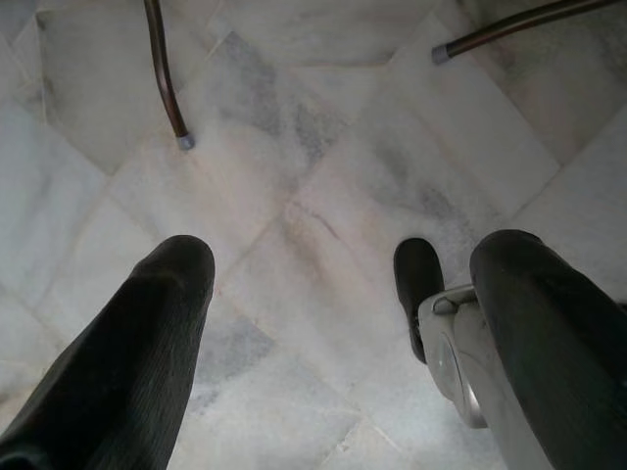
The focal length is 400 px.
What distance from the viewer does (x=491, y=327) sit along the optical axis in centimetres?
9.3

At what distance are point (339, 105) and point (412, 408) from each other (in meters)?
0.48

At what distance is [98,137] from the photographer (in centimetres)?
66.7

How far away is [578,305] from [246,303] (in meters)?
0.60

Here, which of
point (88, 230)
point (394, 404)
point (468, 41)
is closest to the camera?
point (468, 41)

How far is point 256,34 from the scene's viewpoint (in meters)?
0.64

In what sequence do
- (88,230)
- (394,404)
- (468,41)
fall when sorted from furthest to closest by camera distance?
(88,230) → (394,404) → (468,41)

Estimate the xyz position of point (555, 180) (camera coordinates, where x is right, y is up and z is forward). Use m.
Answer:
(0.351, 0.078, 0.584)

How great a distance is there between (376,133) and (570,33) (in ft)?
1.03

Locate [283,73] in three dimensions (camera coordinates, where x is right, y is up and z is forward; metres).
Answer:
(-0.052, 0.252, 0.630)

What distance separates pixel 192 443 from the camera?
0.65 meters

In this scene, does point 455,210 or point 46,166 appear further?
point 46,166

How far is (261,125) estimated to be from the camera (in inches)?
24.94

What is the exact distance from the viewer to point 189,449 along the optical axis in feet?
2.12

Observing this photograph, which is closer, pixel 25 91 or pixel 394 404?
pixel 394 404

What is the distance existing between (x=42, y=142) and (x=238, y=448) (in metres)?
0.61

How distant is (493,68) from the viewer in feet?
1.95

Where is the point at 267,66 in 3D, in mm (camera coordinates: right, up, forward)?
(-77, 265, 633)

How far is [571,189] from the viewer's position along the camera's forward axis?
1.909ft

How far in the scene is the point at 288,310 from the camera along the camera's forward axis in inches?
24.66

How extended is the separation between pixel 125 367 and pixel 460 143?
2.006 ft

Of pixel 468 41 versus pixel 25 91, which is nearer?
pixel 468 41

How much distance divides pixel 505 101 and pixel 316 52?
29.5 cm
